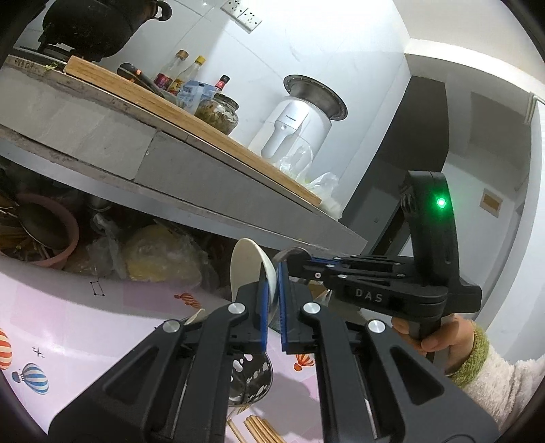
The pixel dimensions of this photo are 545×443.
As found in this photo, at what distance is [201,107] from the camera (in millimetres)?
500

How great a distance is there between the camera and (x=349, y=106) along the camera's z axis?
109.2 centimetres

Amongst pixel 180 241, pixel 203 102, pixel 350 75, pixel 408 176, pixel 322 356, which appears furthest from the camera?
pixel 350 75

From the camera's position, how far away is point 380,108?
4.169 ft

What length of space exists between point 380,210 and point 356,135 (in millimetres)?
3814

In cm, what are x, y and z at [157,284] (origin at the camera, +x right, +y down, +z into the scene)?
(-23.9, 14.0, 36.6)

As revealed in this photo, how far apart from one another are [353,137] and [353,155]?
134 millimetres

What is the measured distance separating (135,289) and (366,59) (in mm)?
1586

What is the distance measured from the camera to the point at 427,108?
2.264m

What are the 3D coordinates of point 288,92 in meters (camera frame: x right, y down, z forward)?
(0.067, -0.565, 0.836)

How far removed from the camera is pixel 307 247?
1.301 feet

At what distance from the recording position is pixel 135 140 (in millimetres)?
157

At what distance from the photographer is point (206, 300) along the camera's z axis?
1.415 ft

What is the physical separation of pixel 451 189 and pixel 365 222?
279.5 cm

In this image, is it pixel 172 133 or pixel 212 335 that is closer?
pixel 212 335

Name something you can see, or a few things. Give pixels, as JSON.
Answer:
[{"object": "steel basket", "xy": [252, 378]}, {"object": "pink balloon-print table", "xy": [102, 306]}, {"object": "white ceramic spoon", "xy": [247, 264]}]

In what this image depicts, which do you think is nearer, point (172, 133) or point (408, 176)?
point (408, 176)

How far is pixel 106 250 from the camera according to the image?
36.8 cm
